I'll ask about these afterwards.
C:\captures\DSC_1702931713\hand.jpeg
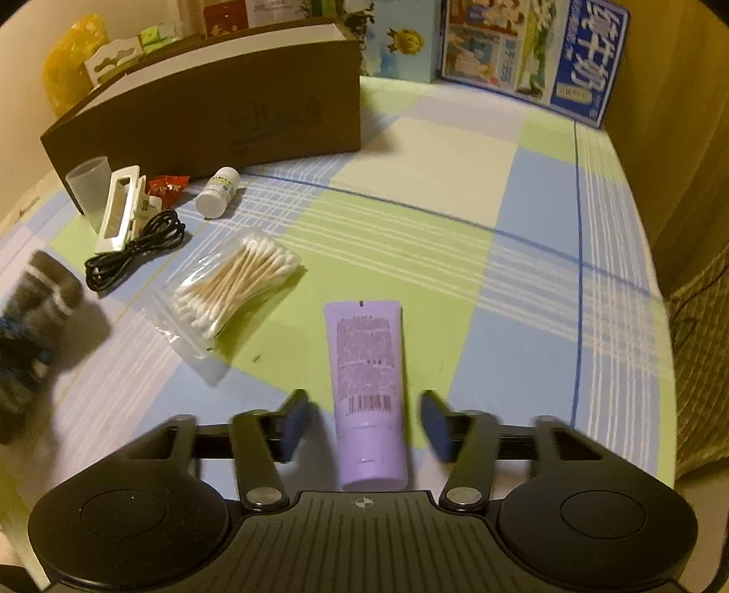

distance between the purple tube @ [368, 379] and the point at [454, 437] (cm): 5.0
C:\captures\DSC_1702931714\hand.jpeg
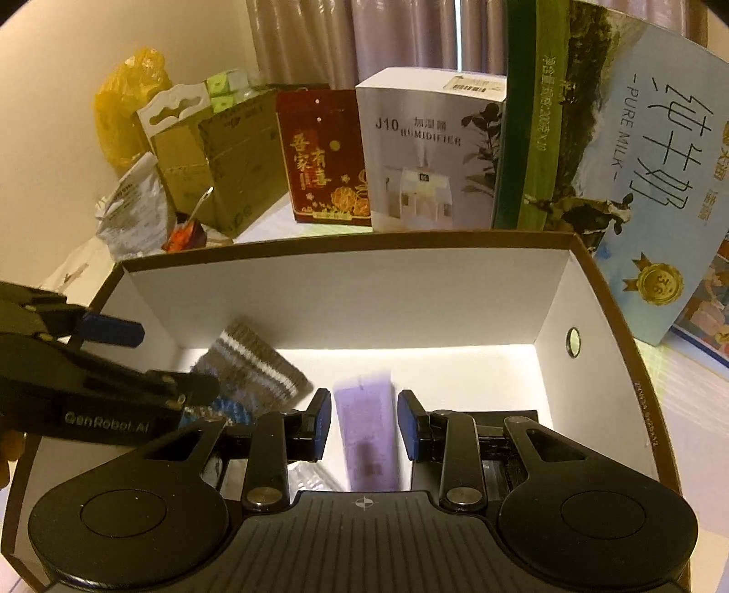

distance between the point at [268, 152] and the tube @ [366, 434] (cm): 109.4
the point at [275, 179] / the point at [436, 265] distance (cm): 108.6
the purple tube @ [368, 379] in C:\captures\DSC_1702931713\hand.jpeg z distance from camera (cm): 13.9
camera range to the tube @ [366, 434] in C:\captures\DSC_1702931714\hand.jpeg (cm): 22.4
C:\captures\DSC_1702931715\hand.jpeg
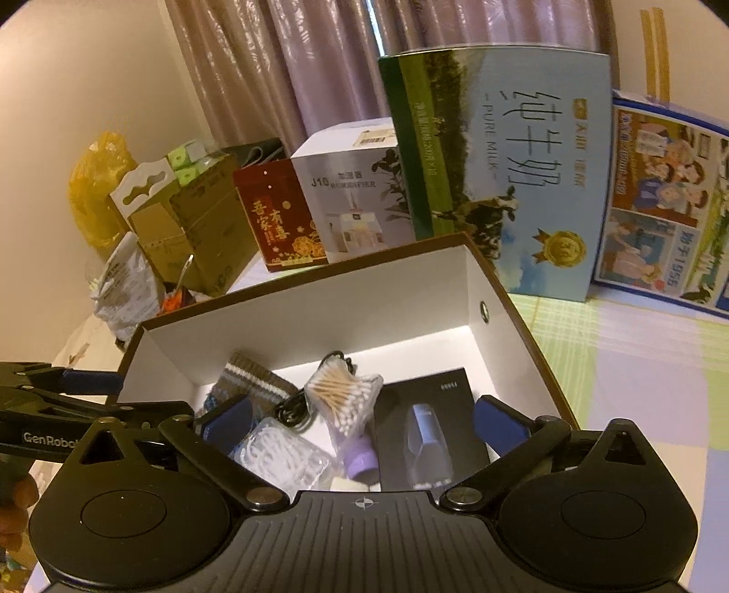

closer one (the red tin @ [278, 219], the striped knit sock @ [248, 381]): striped knit sock
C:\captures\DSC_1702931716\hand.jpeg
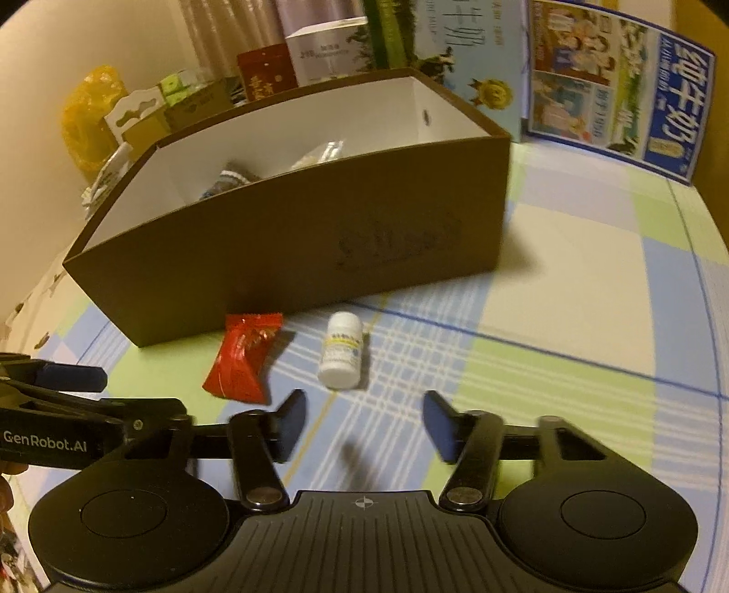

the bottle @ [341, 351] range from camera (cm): 21.4
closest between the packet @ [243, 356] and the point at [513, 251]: packet @ [243, 356]
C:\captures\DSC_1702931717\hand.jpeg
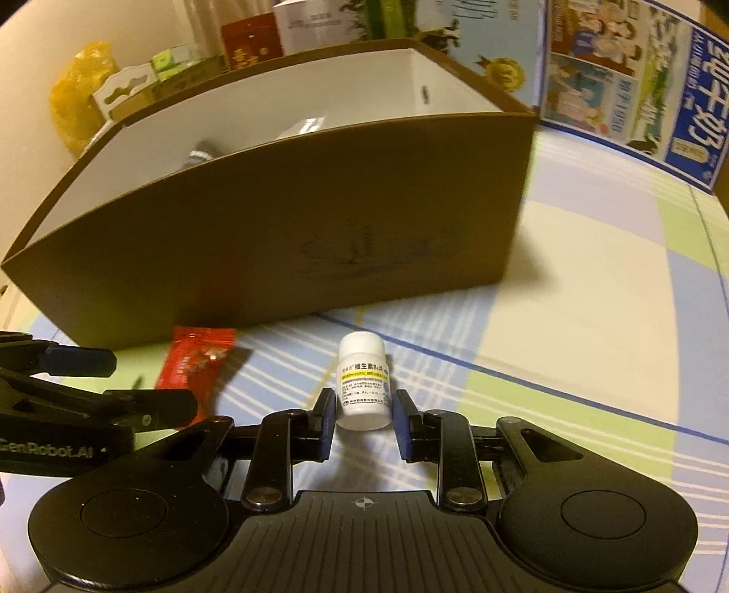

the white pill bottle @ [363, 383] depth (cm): 13.6
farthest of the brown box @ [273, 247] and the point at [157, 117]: point at [157, 117]
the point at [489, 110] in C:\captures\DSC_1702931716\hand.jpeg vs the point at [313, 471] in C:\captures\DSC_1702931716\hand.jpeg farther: point at [489, 110] in C:\captures\DSC_1702931716\hand.jpeg
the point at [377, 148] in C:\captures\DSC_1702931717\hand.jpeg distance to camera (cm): 13.1
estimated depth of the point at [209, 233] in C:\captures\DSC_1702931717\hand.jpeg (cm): 15.3
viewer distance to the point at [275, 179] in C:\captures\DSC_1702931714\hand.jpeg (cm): 113.0
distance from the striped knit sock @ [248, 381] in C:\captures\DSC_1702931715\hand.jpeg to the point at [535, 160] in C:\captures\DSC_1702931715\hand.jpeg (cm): 34.9
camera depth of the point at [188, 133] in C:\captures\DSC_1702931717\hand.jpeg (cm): 31.1
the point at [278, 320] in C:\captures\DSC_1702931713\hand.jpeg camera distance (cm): 20.1
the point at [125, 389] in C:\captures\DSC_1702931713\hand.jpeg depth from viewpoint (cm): 17.0
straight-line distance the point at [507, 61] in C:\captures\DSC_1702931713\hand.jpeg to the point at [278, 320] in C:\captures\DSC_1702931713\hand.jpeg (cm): 51.4
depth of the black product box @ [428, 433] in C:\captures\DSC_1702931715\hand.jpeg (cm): 23.7
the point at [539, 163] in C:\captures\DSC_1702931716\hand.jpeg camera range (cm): 36.2
